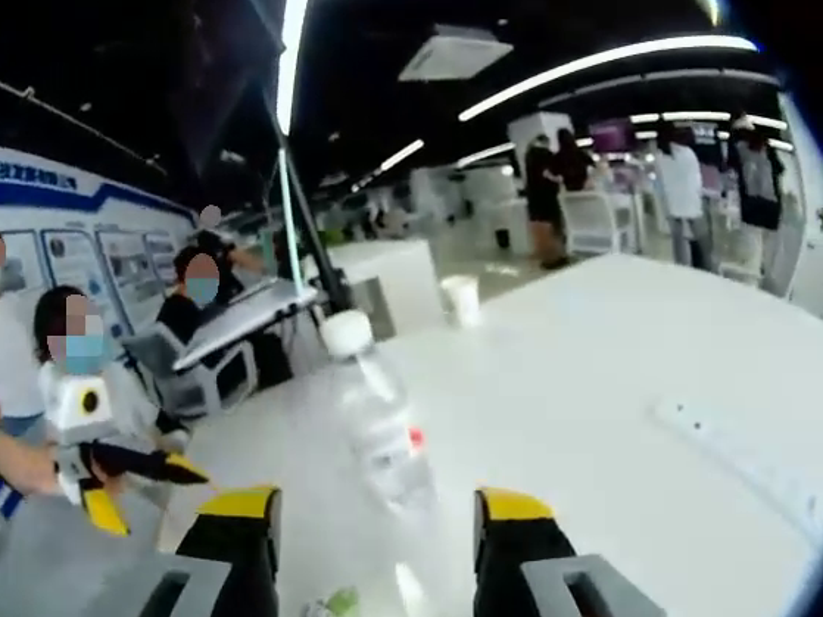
**will need to grip the white cap located at <346, 333>, how wide is it
Measure in mm. Just the number.**
31

**How far apart, point to point, are the cup located at <461, 289> and the white cap located at <346, 333>? Measure in mm. Just the number.**
395

**Need depth of the white cap located at <346, 333> from the camera. Measure in mm. Just the number.**
194

**Is the cup or the bottle located at <384, 438> the nearer one?**
bottle

